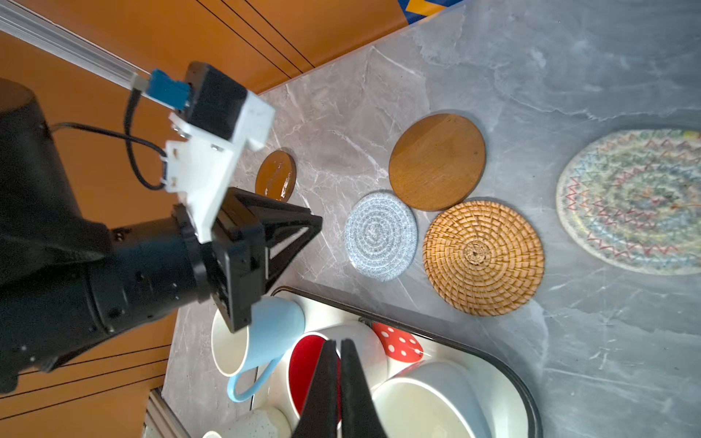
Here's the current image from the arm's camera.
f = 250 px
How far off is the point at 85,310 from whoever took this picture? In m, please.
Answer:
0.121 m
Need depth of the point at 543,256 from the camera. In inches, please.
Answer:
8.6 in
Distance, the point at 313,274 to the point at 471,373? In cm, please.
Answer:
23.1 cm
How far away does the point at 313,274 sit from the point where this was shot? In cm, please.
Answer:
38.1 cm
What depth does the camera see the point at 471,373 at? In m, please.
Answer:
0.226 m
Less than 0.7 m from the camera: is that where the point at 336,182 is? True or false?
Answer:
True
